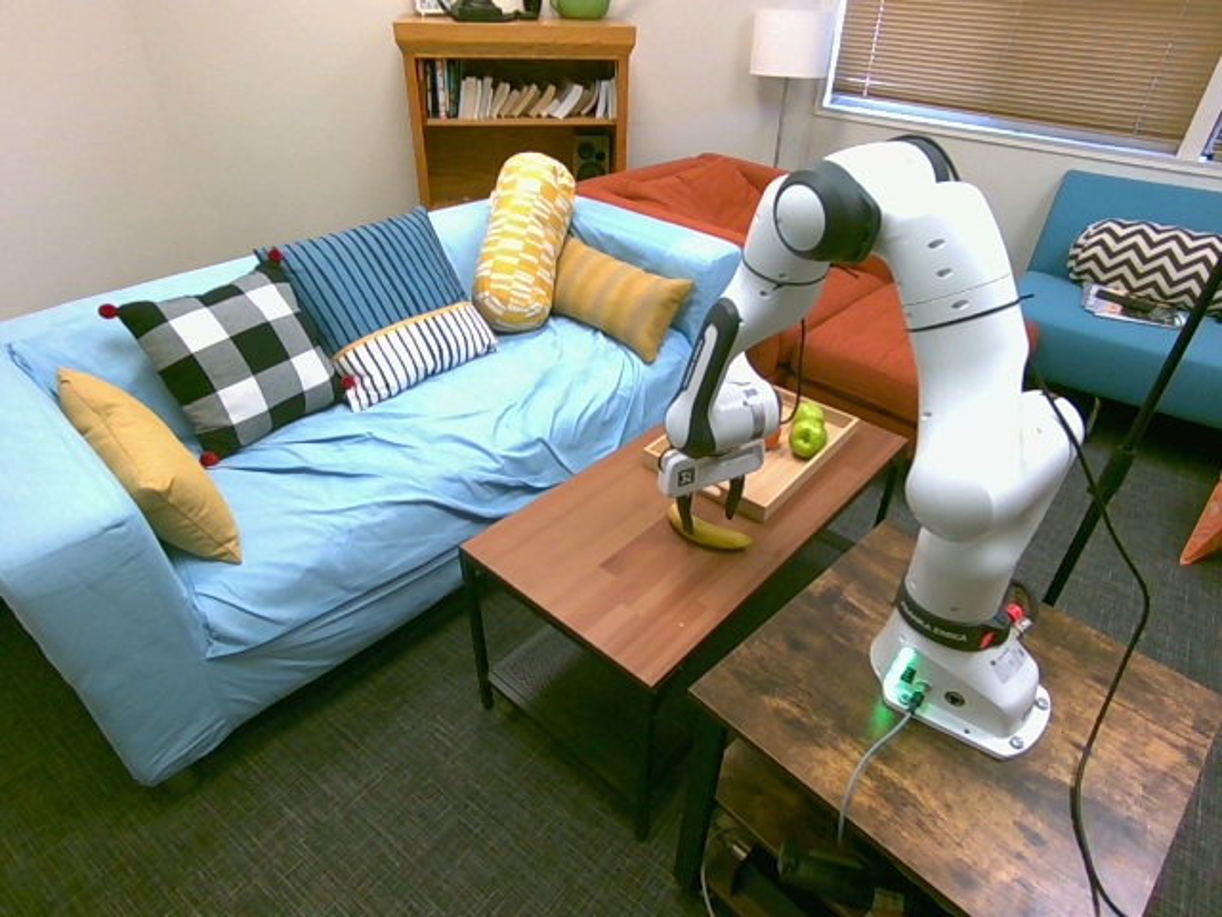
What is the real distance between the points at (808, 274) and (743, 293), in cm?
8.7
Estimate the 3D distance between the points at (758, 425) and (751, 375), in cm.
8.3
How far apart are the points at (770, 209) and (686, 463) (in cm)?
46.1
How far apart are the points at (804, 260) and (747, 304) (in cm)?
9.2
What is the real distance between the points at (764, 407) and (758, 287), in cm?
21.4
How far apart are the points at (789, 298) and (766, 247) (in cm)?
7.3
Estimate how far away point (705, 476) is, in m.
1.29
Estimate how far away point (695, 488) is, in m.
1.29
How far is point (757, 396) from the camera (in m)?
1.12
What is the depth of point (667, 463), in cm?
125.1
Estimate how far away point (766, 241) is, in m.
0.93
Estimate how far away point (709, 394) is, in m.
1.05
